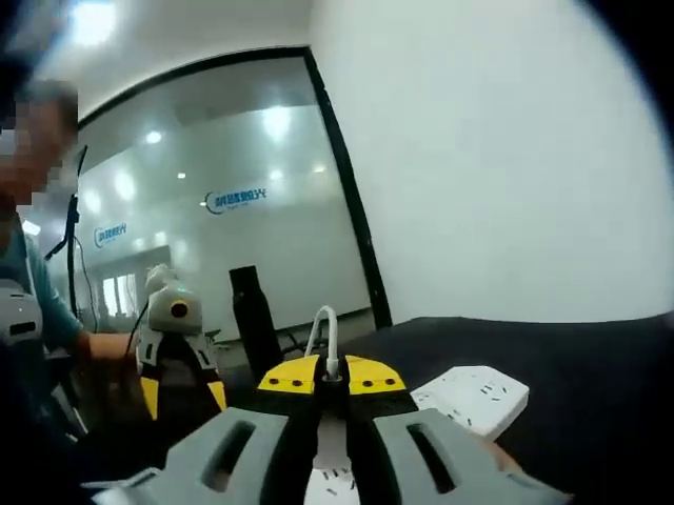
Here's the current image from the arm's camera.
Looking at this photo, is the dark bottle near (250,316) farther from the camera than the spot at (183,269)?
no
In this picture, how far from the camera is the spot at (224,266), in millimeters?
Its depth is about 728 mm.
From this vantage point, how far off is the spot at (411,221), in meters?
That's 0.563 m.
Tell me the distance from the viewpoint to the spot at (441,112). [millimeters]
Its depth is about 350 mm.
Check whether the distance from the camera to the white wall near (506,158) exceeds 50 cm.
no
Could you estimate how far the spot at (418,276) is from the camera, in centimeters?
About 57.7 cm.
